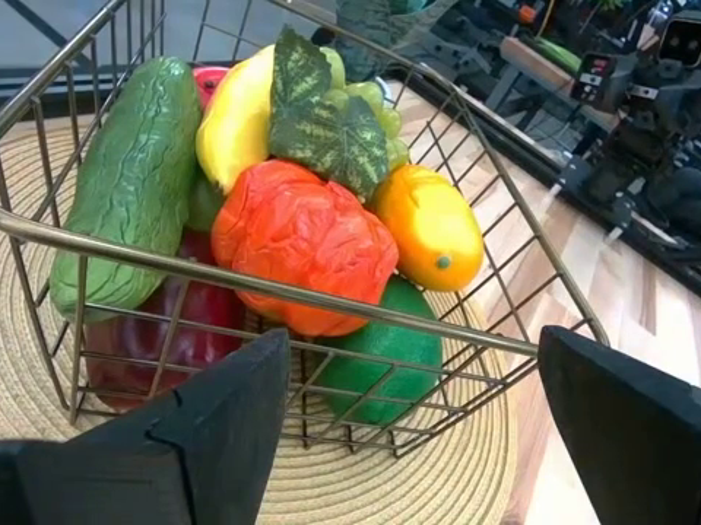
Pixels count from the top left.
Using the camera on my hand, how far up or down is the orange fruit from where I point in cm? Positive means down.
-0.3
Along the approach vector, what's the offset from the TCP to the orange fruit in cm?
13.7
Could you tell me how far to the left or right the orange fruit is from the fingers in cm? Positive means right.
1.4
